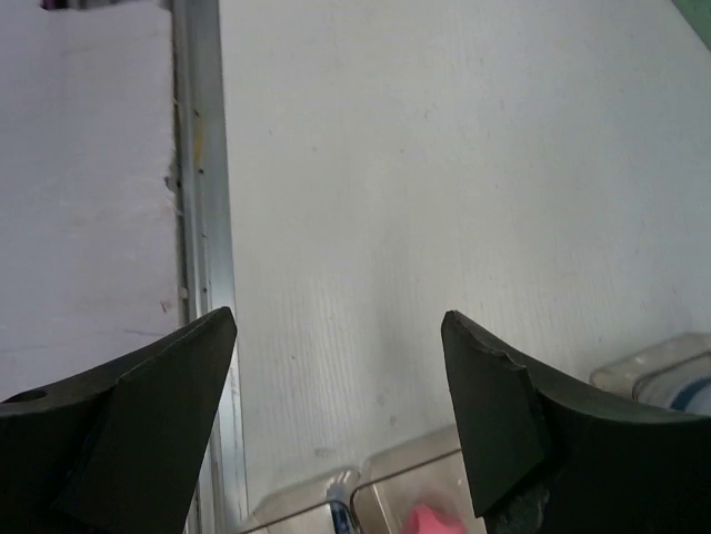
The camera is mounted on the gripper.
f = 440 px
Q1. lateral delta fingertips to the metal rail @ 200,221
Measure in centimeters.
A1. Left: 11.5cm.

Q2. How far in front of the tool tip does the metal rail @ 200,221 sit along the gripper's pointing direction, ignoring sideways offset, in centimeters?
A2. 16.1cm.

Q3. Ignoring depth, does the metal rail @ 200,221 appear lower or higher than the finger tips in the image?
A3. Higher.

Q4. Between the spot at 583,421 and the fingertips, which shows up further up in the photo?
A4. The fingertips.

